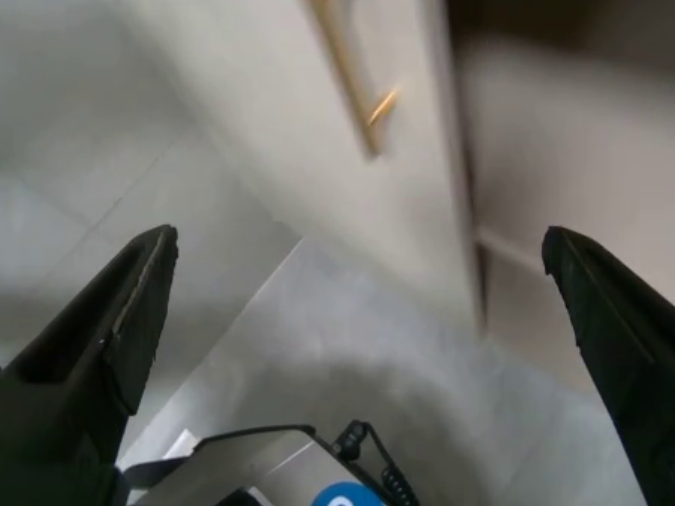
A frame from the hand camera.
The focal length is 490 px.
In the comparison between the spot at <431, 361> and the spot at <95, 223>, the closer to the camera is the spot at <95, 223>.
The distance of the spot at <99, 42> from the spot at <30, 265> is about 28.4 cm.
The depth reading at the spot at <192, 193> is 72.4 cm.
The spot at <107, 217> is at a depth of 64.3 cm.
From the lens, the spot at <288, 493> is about 55.6 cm away.
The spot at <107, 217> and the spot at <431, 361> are 52.0 cm apart.
